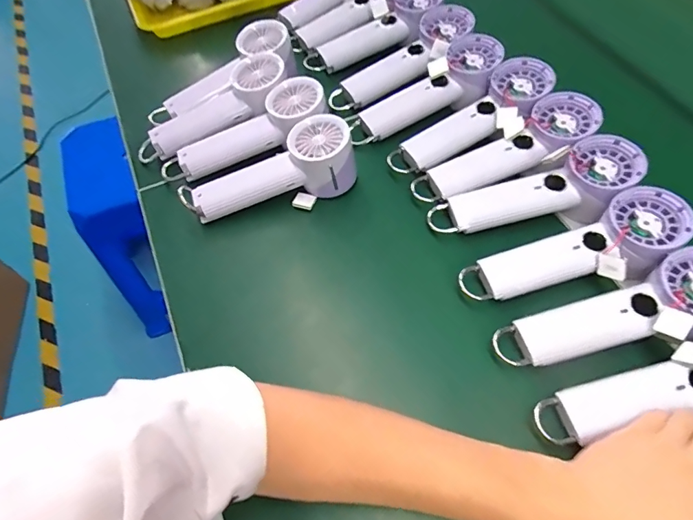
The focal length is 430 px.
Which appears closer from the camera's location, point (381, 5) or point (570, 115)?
point (570, 115)

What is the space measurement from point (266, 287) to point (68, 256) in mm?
1098

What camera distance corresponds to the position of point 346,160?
43.2 centimetres

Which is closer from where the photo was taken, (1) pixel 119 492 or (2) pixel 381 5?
(1) pixel 119 492

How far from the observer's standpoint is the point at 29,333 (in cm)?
112.9

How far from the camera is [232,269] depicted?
447 mm

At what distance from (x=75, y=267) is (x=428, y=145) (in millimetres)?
1196

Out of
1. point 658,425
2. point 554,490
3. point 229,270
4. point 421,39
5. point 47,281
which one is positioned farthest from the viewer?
point 47,281

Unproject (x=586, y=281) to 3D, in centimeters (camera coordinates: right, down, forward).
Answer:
(21.5, 1.9, 39.4)

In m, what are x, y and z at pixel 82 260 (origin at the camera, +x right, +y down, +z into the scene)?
(-0.795, 0.000, 1.267)

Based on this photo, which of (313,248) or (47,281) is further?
(47,281)

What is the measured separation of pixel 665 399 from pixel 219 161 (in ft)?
1.499

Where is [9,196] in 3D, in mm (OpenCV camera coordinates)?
(-1094, -207, 1356)

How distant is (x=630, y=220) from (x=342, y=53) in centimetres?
39.1

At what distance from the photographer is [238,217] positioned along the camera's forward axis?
0.455 meters

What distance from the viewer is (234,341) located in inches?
16.74

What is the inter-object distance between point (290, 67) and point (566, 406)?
19.23 inches

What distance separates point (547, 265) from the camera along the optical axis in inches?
15.22

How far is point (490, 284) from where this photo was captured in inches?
15.23

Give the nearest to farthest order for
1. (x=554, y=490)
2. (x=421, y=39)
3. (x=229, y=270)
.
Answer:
(x=554, y=490)
(x=229, y=270)
(x=421, y=39)

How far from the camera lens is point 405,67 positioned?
534 millimetres

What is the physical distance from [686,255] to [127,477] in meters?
0.432

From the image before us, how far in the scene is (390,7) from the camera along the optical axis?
566 mm
